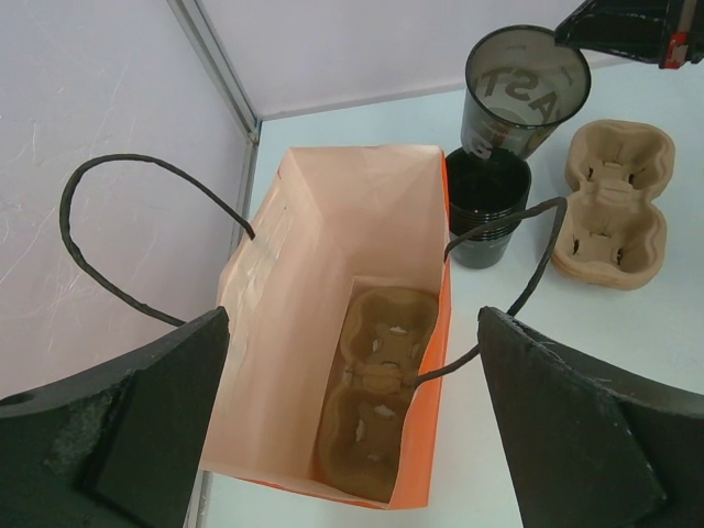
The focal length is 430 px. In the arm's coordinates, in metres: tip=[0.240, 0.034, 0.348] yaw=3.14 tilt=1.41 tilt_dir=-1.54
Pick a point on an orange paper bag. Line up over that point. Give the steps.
Orange paper bag: at (350, 219)
Spot straight below the gripper: (423, 447)
Gap right in the image ≈ -0.034 m
Gap up in the image ≈ 0.160 m
Image right, in the arm's axes = (cos(yaw), sin(yaw)) = (cos(3.14), sin(3.14)) = (-1.000, 0.002)
Image up, in the arm's axes = (-sin(yaw), cos(yaw)) = (-0.002, -1.000)
Move = gap right * image right + gap up * image up = -0.034 * (-1.000, 0.002) + 0.160 * (-0.002, -1.000) = (0.034, -0.160) m
New position = tip + move = (0.240, 0.034) + (0.034, -0.160) = (0.274, -0.126) m
Distance to move = sqrt(0.034^2 + (-0.160)^2) = 0.164 m
Lined up before moving (within 0.02 m)? 0.164 >= 0.02, so no
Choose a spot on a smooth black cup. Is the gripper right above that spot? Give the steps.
Smooth black cup: at (490, 189)
Spot straight below the gripper: (423, 447)
Gap right in the image ≈ 0.095 m
Gap up in the image ≈ 0.226 m
Image right, in the arm's axes = (cos(yaw), sin(yaw)) = (cos(3.14), sin(3.14)) = (-1.000, 0.002)
Image up, in the arm's axes = (-sin(yaw), cos(yaw)) = (-0.002, -1.000)
Move = gap right * image right + gap up * image up = 0.095 * (-1.000, 0.002) + 0.226 * (-0.002, -1.000) = (-0.095, -0.226) m
New position = tip + move = (0.240, 0.034) + (-0.095, -0.226) = (0.145, -0.192) m
Distance to move = sqrt((-0.095)^2 + (-0.226)^2) = 0.245 m
Lined up (within 0.02 m)? 0.245 >= 0.02, so no
